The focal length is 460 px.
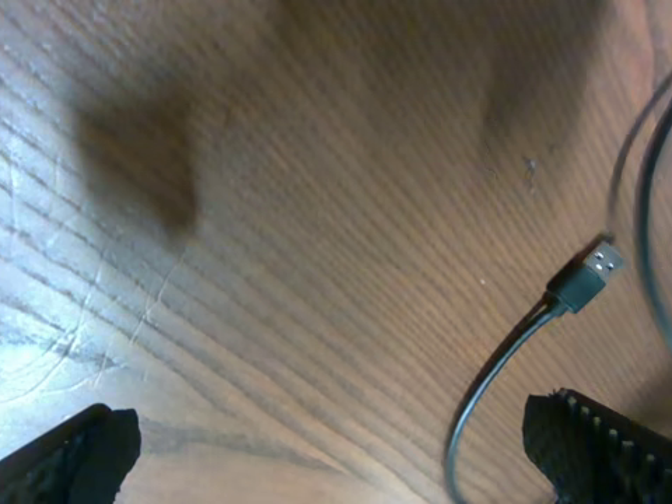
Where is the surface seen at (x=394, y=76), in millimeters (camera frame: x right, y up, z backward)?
(16, 50, -130)

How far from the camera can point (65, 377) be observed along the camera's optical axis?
13.1 cm

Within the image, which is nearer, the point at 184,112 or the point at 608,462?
the point at 608,462

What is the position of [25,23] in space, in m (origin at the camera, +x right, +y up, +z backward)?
(-0.067, 0.049, -0.095)

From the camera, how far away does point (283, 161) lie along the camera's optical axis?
0.13 meters

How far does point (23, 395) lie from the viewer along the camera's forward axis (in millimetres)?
129

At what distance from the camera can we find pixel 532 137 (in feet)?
0.51

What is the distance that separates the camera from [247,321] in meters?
0.15

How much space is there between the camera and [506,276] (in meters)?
0.18

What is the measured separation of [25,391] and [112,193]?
6.6 cm

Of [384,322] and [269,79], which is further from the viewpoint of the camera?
[384,322]

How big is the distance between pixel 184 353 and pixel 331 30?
10.4cm

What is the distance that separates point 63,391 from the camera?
13.3 cm

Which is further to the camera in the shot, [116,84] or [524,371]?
[524,371]

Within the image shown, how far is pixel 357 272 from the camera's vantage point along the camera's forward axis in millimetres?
154

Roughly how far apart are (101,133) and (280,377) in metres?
0.10

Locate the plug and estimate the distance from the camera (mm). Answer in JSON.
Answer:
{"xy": [588, 270], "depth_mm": 193}

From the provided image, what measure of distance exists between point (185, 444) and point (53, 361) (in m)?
0.06
